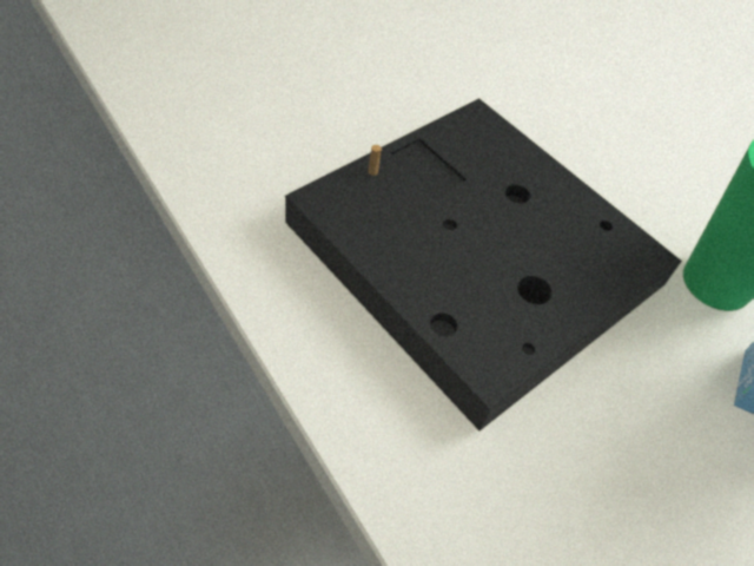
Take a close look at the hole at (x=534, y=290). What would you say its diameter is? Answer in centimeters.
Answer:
2.2 cm.
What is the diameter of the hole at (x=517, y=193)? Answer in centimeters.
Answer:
1.8 cm.
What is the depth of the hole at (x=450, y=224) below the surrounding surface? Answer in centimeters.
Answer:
0.6 cm.
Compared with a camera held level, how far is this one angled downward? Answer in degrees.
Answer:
53°.
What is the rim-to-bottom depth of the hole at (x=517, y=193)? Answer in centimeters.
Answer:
1.2 cm.
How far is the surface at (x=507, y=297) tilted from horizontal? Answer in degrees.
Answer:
0°.
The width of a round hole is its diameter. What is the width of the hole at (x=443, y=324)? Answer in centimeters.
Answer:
1.7 cm.
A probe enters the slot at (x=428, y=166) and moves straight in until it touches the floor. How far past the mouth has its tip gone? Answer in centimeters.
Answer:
0.3 cm.
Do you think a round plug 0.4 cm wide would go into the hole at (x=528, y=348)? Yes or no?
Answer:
Yes.
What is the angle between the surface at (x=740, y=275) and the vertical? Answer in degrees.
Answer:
5°.
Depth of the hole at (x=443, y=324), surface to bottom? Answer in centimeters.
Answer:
0.8 cm.
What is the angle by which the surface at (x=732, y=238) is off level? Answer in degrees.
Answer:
85°.
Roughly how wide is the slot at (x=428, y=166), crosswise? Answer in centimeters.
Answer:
2.8 cm.
